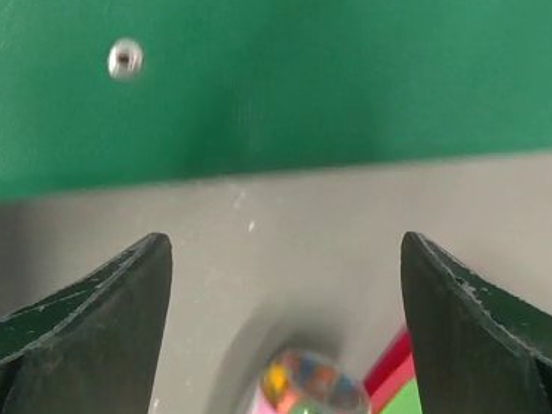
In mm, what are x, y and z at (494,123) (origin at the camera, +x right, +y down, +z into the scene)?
(53, -20, 138)

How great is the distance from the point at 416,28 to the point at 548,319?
0.222 ft

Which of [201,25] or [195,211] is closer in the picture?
[201,25]

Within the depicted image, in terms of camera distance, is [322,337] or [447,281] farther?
[322,337]

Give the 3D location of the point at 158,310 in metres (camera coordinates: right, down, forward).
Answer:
(-0.027, 0.023, 0.136)

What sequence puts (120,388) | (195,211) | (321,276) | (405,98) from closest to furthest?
(120,388) < (405,98) < (195,211) < (321,276)

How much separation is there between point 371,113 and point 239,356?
5.61 inches

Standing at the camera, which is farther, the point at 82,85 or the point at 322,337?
the point at 322,337

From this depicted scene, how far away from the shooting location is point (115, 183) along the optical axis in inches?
4.87

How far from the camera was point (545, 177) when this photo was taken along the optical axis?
0.802 feet

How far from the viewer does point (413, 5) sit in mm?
123

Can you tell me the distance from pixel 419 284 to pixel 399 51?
52 mm

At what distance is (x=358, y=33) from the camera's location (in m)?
0.123

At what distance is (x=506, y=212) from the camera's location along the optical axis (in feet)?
0.808

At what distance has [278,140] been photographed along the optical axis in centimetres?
12.8

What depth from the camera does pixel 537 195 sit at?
247 millimetres

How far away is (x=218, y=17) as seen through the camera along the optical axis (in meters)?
0.116

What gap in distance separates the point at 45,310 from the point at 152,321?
1.42 inches

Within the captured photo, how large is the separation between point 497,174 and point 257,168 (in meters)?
0.146

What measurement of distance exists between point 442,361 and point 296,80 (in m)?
0.064

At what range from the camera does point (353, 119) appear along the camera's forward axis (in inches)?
5.11

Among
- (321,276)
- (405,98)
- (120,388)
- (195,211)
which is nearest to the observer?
(120,388)

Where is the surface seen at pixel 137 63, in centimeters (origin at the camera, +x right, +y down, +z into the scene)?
(-2.8, -2.9, 11.6)
